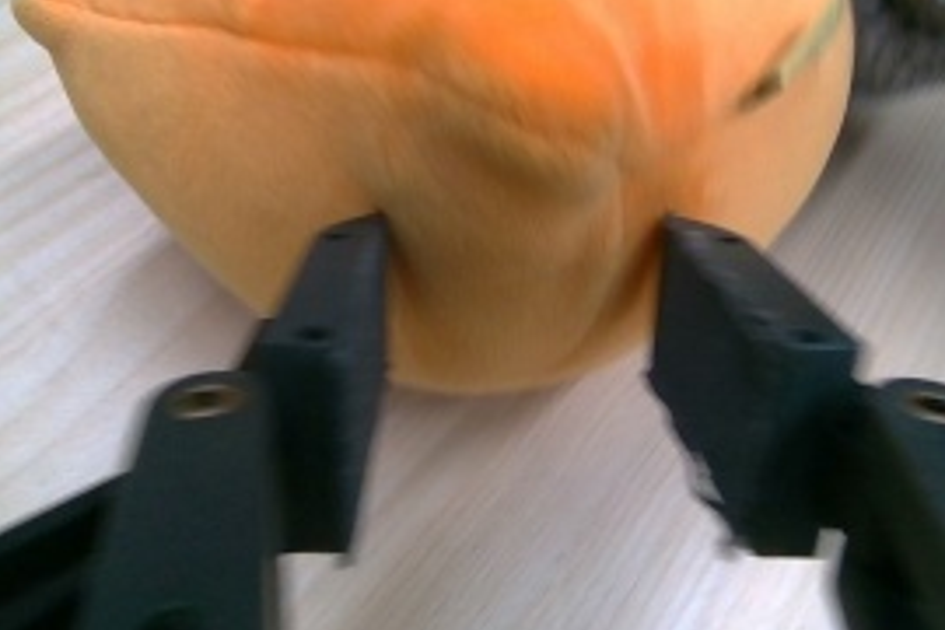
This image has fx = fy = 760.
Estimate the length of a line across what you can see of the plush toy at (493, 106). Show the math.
True size ~ 12.9 cm
Endpoints: (75, 106), (841, 106)
Size in pixels = 841 - 75 = 766 px
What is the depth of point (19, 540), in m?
0.062
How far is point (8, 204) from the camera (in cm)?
17.2
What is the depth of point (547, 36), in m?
0.110
